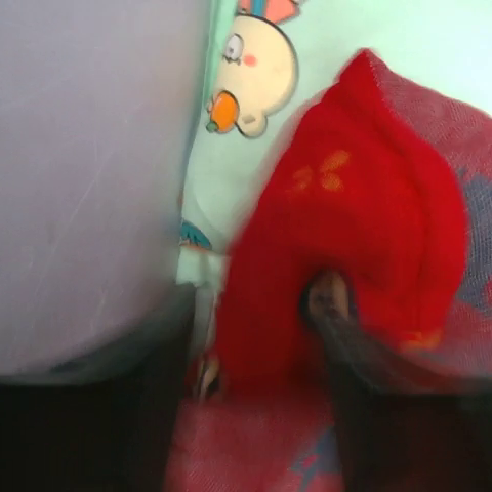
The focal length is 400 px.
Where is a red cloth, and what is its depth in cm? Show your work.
Position in the image: (360, 200)
Opposite edges: (259, 200), (449, 304)
Size in the image = √((449 − 259)² + (304 − 200)²) = 217 px
True size ≈ 10.3 cm
Distance from the camera = focal length × true size ÷ size in the image = 400 × 10.3 ÷ 217 = 19.0 cm
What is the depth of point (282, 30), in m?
0.22
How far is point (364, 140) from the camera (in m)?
0.19
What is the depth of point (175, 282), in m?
0.27
